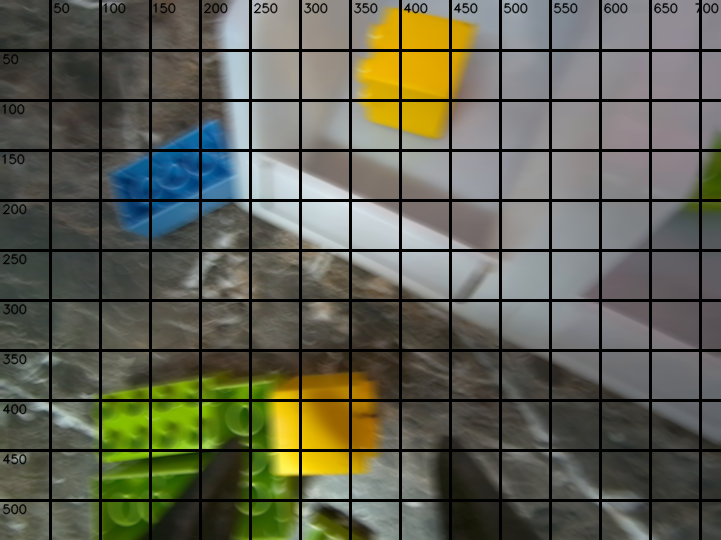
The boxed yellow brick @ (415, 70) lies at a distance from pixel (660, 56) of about 3.1 inches.
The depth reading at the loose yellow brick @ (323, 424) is 4.9 inches.
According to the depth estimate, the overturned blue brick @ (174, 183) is 6.2 inches from the camera.
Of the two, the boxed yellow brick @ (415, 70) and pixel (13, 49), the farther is pixel (13, 49).
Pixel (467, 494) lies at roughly 2.7 inches from the camera.
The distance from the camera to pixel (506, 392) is 5.8 inches.
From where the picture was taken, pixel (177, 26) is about 7.3 inches away.
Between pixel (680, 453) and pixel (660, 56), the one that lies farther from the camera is pixel (680, 453).
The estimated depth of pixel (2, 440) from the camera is 6.4 inches.
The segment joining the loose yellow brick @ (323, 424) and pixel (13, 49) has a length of 12.2 inches.
